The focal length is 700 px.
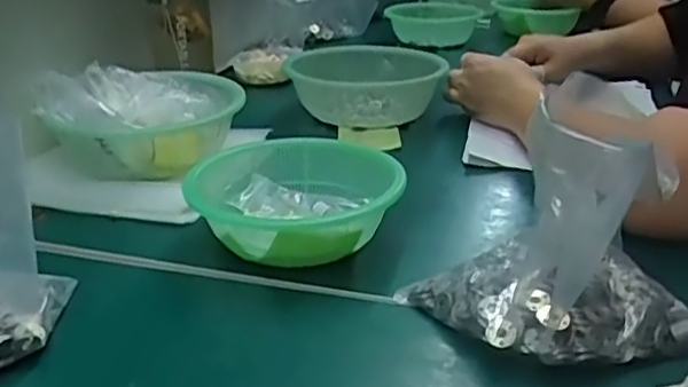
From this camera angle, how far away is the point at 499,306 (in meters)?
0.40

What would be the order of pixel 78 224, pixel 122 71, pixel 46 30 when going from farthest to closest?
1. pixel 122 71
2. pixel 46 30
3. pixel 78 224

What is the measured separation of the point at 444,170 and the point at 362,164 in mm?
163

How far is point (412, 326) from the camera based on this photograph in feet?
1.44

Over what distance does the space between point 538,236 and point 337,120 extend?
0.37 m

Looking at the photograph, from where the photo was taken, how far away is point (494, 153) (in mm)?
672

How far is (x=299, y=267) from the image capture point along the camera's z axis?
505mm

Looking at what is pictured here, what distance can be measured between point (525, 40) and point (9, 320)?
63.2 cm

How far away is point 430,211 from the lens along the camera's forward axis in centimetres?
57.7

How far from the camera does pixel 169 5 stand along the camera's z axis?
77.7cm

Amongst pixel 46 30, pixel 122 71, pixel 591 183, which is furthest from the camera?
pixel 122 71

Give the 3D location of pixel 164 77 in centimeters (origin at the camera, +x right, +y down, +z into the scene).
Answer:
(-18.8, -12.2, 73.6)

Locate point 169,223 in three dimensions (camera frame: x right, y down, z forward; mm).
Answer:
(-142, 25, 571)

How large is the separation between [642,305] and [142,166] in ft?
1.35

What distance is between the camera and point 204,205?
48.5 cm

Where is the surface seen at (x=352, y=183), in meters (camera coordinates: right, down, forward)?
(0.007, -0.008, 0.586)

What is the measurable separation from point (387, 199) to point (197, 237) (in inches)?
5.90

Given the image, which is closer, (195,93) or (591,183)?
(591,183)

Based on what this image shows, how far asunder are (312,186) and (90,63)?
10.95 inches

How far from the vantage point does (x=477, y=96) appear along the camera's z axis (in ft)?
2.57

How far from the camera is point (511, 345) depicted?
38.8 centimetres

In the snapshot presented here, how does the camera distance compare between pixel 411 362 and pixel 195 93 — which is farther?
pixel 195 93

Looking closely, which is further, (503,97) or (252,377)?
(503,97)
